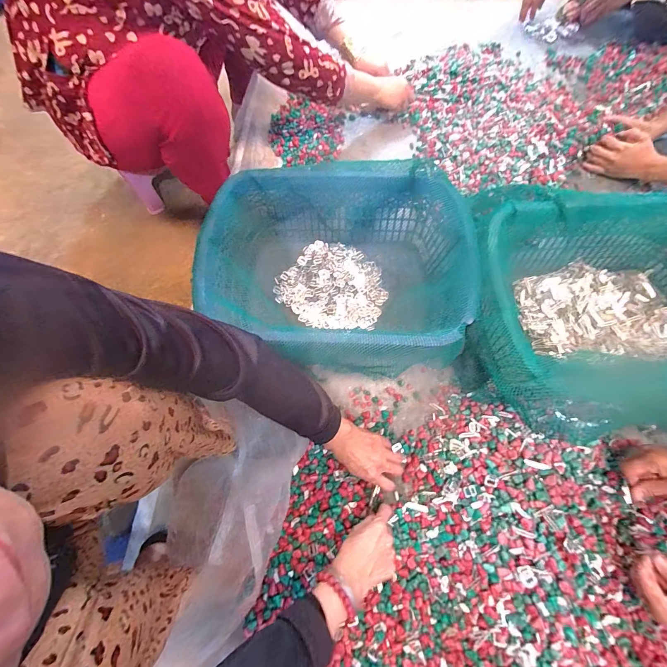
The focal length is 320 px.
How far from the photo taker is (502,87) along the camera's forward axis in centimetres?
79.9

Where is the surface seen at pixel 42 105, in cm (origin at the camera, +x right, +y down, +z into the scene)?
(-59.7, -46.8, 65.3)

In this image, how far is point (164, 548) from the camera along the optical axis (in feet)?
1.65

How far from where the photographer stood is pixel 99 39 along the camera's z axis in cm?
56.4

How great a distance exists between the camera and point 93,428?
0.19 m

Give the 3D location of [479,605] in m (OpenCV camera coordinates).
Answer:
(0.214, 0.399, 0.467)

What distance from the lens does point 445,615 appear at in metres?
0.49

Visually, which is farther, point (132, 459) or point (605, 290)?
point (605, 290)

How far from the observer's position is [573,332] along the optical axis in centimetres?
62.4

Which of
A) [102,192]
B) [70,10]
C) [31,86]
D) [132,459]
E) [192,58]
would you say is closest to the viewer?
[132,459]

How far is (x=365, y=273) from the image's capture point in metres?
0.70

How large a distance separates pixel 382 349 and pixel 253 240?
1.311 feet

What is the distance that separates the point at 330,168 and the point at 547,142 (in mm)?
548

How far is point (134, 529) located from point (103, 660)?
420 millimetres

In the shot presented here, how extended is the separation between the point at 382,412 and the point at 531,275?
42.3 cm

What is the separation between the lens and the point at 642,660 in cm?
45.9

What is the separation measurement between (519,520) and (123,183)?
4.251 ft

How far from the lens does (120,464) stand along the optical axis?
207 mm

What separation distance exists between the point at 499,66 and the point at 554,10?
16.60 inches

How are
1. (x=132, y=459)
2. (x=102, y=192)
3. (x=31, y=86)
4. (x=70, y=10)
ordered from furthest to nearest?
(x=102, y=192) > (x=31, y=86) > (x=70, y=10) > (x=132, y=459)

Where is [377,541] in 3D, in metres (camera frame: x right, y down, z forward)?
(0.063, 0.298, 0.456)

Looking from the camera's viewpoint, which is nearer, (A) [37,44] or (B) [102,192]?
(A) [37,44]

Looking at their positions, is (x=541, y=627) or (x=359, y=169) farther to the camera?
(x=359, y=169)
